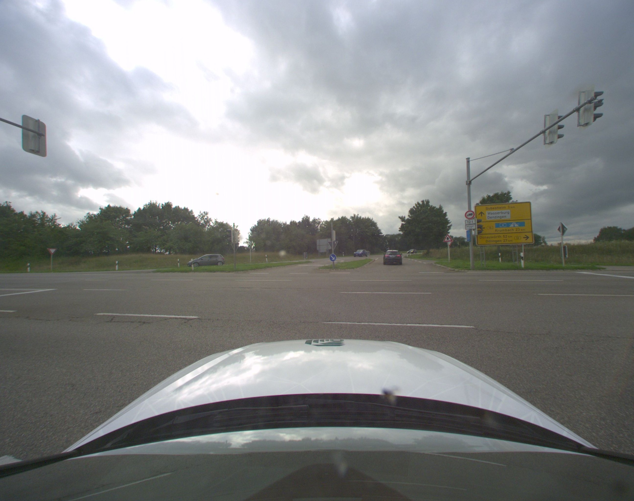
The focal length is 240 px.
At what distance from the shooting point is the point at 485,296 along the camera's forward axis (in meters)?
7.21

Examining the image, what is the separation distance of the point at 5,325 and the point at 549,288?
15.4 metres

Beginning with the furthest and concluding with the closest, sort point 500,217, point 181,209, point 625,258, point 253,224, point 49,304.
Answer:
point 253,224 > point 181,209 > point 625,258 > point 500,217 > point 49,304

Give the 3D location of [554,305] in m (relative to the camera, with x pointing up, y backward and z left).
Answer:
(-1.38, -5.88, -5.78)

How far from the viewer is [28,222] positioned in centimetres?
4304

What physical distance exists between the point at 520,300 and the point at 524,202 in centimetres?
1524

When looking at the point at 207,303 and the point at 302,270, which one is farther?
the point at 302,270

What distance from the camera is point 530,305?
5.93 metres

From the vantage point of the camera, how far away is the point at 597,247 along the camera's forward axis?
24718 mm

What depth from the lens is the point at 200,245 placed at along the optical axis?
43756 millimetres

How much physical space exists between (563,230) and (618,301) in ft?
40.0

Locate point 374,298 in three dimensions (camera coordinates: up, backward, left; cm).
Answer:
(-150, -733, -164)

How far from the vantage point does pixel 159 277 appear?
53.7ft

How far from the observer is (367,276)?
13459mm

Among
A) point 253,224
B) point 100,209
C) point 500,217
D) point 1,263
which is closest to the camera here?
point 500,217

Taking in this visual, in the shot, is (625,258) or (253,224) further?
(253,224)

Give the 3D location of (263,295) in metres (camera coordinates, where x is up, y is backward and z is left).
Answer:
(-1.61, -8.30, 2.03)

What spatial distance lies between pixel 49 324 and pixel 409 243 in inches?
1878

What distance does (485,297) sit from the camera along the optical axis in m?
7.04

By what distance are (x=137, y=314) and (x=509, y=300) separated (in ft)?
32.3

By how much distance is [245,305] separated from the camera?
22.3 feet

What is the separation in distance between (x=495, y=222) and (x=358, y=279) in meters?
11.4

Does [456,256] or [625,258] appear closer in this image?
[625,258]
